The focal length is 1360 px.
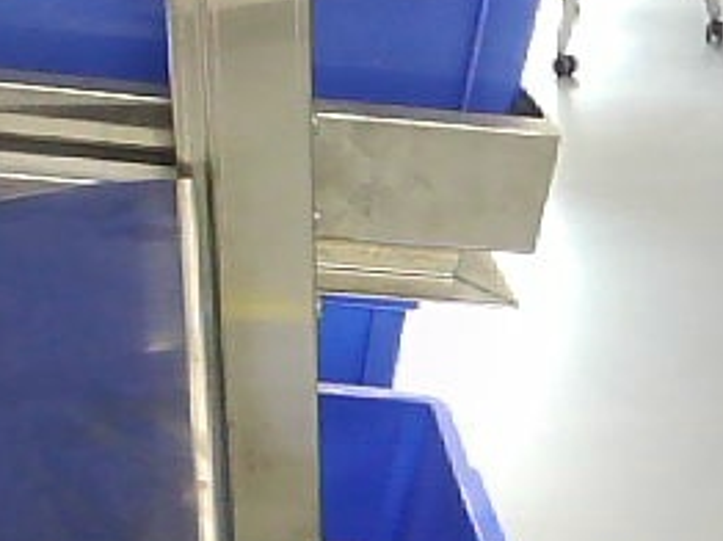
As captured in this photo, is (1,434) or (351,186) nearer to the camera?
(1,434)

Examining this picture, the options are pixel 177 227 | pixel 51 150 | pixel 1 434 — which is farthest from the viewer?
pixel 51 150

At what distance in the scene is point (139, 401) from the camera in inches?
17.57

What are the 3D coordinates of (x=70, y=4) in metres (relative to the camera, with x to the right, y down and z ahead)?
(-0.146, -0.134, 0.683)

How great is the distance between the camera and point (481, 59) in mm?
726

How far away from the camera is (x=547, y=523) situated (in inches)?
65.46

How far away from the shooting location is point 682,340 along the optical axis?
2.084m

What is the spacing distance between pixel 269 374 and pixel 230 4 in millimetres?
185

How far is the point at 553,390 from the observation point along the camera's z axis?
1946 millimetres

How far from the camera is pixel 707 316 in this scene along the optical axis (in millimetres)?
2159

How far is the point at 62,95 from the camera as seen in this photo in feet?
2.124

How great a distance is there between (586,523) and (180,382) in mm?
1278

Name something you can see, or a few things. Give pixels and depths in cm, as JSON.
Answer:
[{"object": "small blue bin", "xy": [420, 525], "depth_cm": 120.5}]

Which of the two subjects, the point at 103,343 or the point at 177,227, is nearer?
the point at 103,343

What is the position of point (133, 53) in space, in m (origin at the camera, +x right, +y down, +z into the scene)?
(-0.117, -0.111, 0.697)

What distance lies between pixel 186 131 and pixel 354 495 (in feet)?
2.259

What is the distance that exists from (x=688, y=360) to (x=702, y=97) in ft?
3.987

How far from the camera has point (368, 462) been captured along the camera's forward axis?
1239 millimetres
